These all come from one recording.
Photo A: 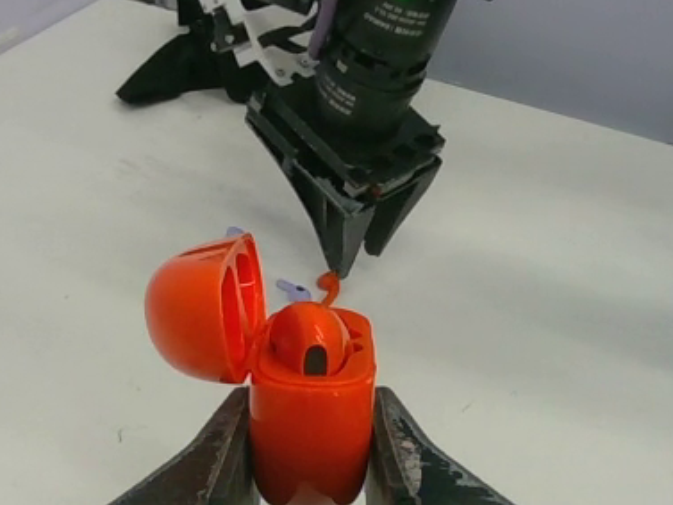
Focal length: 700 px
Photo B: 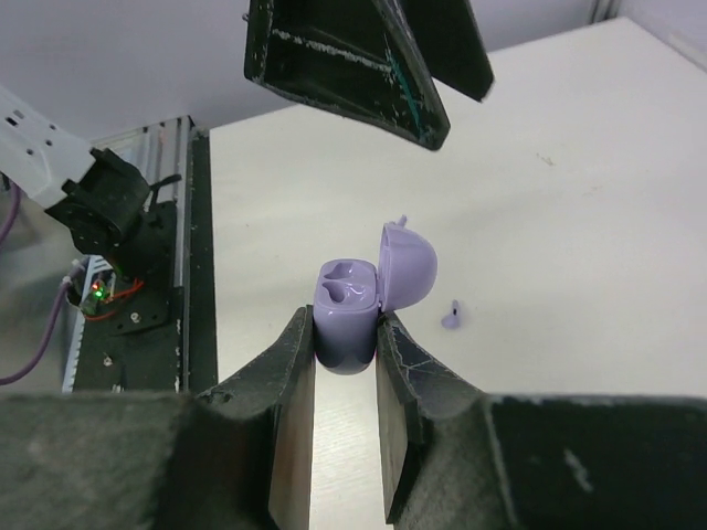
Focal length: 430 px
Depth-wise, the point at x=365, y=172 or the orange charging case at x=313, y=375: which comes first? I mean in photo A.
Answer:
The orange charging case at x=313, y=375.
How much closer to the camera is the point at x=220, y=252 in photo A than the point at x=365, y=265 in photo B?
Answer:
1.3 in.
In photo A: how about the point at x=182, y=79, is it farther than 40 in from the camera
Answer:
No.
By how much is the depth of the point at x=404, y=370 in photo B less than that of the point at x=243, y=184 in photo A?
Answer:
19.4 in.
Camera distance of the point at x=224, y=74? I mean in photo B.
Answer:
26.9 in.
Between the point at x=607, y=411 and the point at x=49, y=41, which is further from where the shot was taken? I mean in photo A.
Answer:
The point at x=49, y=41.
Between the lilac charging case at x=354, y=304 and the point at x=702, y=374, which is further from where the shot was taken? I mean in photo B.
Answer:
The point at x=702, y=374.
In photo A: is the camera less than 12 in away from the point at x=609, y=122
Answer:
No.
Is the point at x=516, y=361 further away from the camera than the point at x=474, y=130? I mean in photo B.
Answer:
No.
